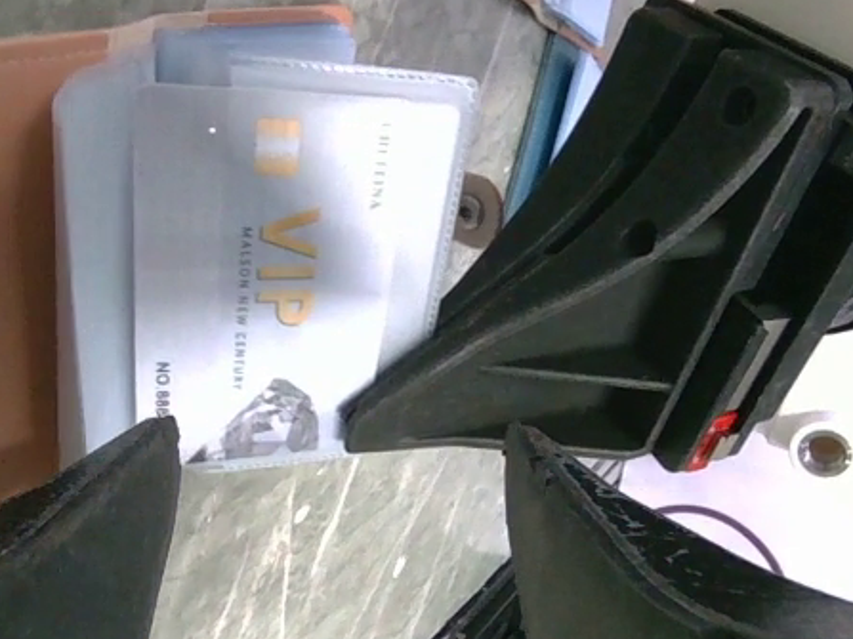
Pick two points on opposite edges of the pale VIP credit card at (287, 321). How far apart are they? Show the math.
True size ≈ 8.4 cm
Endpoints: (281, 461), (297, 91)
Size in pixels = √((297 − 281)² + (461 − 91)²) = 370 px
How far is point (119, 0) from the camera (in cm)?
16.1
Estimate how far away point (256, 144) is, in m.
0.163
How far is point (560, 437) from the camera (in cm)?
20.8
